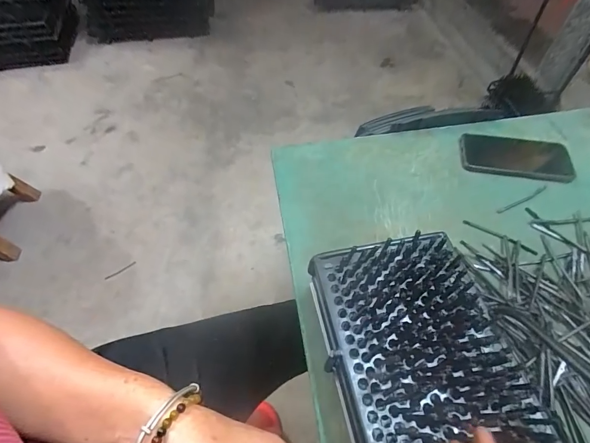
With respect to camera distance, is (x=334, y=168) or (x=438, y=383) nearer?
(x=438, y=383)

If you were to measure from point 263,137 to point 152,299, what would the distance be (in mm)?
754

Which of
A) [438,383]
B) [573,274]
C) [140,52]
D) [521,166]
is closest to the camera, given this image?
[438,383]

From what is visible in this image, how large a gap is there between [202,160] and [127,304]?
1.927 feet

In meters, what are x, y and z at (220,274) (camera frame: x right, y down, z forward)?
(-0.235, 0.167, 1.086)

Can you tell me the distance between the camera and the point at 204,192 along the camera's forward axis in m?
1.274

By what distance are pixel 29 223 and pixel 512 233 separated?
153.2 centimetres

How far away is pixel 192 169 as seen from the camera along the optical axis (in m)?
1.337

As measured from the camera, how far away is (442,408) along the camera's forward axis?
255 mm

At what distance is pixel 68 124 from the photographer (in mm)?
1642

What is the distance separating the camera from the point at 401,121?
21.89 inches

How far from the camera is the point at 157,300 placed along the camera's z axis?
1075 millimetres

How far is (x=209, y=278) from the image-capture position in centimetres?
107.4

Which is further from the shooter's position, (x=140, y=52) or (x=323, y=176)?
(x=140, y=52)

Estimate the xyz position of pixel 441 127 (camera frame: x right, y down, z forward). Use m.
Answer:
(0.248, -0.159, 0.556)

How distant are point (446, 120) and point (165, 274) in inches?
36.60

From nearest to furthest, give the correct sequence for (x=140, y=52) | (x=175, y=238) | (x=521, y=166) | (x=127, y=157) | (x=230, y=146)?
(x=521, y=166)
(x=175, y=238)
(x=230, y=146)
(x=127, y=157)
(x=140, y=52)

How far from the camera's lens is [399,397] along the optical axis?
0.260 metres

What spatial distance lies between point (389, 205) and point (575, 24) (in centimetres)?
122.6

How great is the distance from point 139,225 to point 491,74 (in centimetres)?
165.9

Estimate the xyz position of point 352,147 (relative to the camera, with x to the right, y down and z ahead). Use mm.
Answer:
(91, -117, 525)

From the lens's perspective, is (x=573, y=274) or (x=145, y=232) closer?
(x=573, y=274)

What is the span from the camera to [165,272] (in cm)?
110.3
